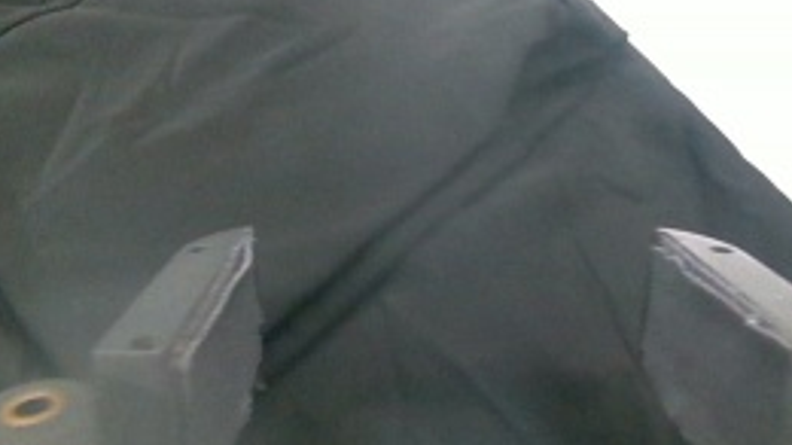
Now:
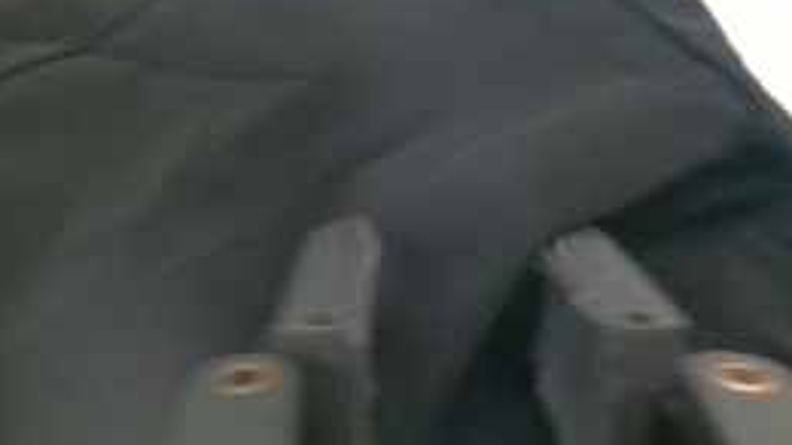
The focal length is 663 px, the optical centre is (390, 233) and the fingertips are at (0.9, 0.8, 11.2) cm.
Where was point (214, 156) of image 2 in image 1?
[182, 71]
